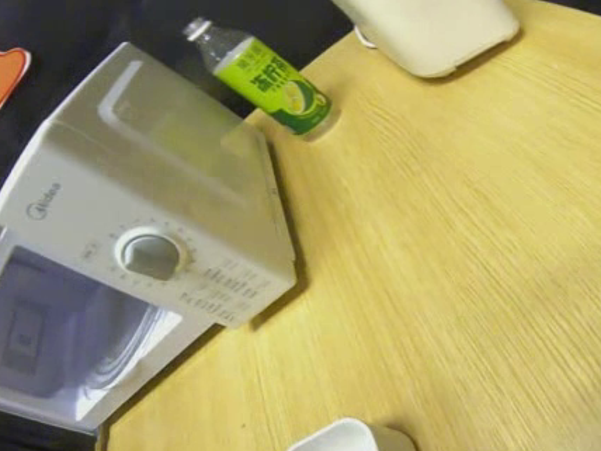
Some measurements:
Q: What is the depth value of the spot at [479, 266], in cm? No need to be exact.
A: Roughly 26 cm
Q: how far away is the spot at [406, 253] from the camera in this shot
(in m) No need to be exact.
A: Roughly 0.31 m
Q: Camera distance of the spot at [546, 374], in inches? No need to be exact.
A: Roughly 7 in
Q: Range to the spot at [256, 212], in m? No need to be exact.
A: Roughly 0.37 m
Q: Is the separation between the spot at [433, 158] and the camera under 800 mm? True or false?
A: True
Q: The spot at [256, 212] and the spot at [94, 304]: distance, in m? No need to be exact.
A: Roughly 0.37 m
